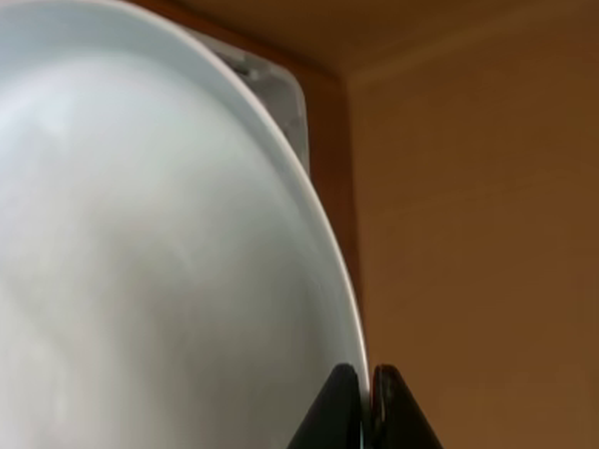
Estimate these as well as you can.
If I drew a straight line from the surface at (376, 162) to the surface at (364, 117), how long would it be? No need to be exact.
6 centimetres.
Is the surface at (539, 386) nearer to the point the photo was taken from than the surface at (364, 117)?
Yes.
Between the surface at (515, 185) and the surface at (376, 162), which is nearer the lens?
The surface at (515, 185).
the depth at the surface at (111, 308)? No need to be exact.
13 centimetres.
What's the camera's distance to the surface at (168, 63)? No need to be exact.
12 centimetres.
